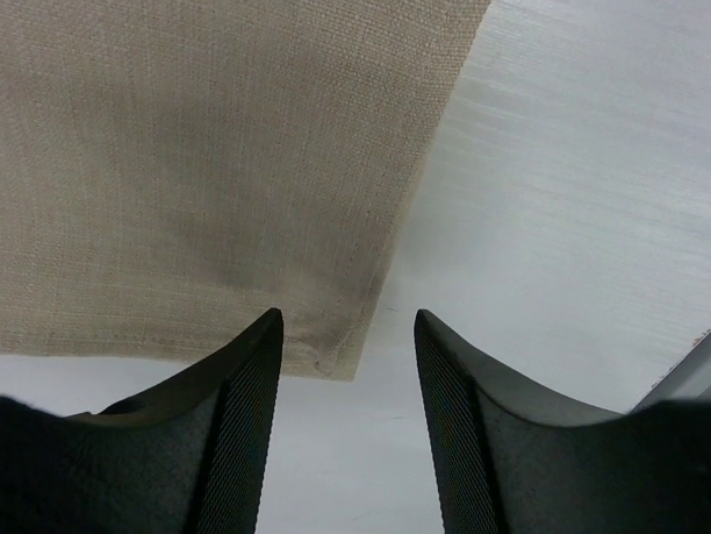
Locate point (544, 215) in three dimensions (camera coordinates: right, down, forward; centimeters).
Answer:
(6.1, -1.6, 14.6)

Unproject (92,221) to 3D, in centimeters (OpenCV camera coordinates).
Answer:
(-8.7, -1.5, 15.1)

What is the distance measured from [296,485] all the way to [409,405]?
91 mm

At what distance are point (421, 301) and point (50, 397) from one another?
0.179 m

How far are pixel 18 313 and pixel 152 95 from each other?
106 mm

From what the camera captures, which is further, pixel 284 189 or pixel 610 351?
pixel 610 351

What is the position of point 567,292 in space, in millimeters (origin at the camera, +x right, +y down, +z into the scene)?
(76, 9, 163)

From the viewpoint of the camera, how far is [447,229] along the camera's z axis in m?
0.150

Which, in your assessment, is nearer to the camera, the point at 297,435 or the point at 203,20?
the point at 203,20

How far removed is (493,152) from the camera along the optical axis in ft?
0.442

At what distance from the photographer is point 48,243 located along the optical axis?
6.17 inches

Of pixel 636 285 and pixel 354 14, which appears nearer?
pixel 354 14

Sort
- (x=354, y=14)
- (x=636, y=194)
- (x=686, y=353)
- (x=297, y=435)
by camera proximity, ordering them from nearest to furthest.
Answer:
(x=354, y=14), (x=636, y=194), (x=686, y=353), (x=297, y=435)

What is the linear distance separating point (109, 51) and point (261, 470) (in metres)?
0.117

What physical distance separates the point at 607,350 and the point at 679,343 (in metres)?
0.027

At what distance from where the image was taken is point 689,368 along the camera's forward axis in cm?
18.2

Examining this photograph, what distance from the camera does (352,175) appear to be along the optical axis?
139 millimetres

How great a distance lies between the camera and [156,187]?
14.2 centimetres

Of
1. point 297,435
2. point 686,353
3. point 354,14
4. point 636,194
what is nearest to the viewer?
point 354,14

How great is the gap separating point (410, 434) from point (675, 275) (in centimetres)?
12.9

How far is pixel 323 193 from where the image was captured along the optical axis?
0.142m

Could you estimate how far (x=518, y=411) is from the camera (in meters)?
0.073

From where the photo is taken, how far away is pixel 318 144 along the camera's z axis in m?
0.133
